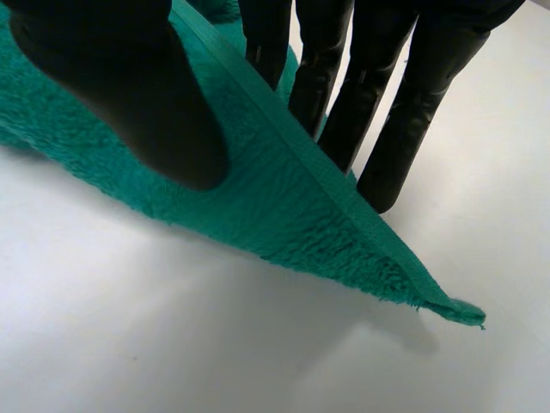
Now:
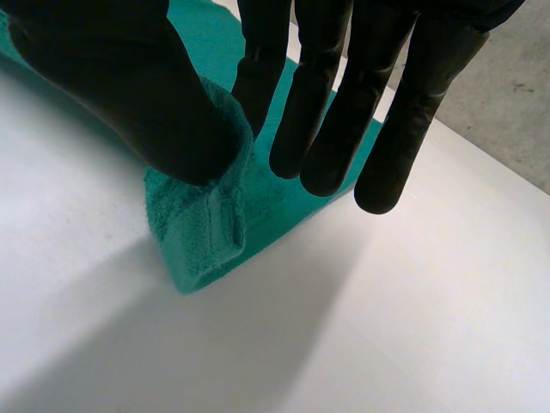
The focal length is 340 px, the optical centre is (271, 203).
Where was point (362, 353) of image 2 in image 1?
[520, 342]
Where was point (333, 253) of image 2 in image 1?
[485, 232]
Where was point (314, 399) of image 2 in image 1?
[470, 383]
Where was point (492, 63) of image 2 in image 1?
out of view
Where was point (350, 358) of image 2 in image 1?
[507, 346]
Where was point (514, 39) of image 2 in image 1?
out of view
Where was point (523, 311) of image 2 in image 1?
out of view
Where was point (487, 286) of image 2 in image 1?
out of view
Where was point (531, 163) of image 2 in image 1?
out of view
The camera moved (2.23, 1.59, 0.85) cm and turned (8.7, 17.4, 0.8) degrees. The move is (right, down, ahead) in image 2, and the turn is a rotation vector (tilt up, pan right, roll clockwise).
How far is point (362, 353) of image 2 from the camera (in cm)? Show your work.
In image 1: (520, 342)
Lens distortion: small
Corrected for the turn = (520, 342) rotated by (-8.7, -17.4, -0.8) degrees = (400, 376)
Disparity in x = 400 − 362 = 38 px
Pixels from centre = 400 − 271 = 129 px
Depth = (focal length × move right − pixels from centre × move ahead) / disparity = (340 × 2.23 − 129 × 0.85) / 38 = (758.2 − 109.65) / 38 = 648.55 / 38 = 17.1 cm
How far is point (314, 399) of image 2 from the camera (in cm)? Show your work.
In image 1: (470, 383)
Lens distortion: small
Corrected for the turn = (470, 383) rotated by (-8.7, -17.4, -0.8) degrees = (363, 425)
Disparity in x = 363 − 314 = 49 px
Pixels from centre = 363 − 271 = 92 px
Depth = (focal length × move right − pixels from centre × move ahead) / disparity = (340 × 2.23 − 92 × 0.85) / 49 = (758.2 − 78.2) / 49 = 680 / 49 = 13.9 cm
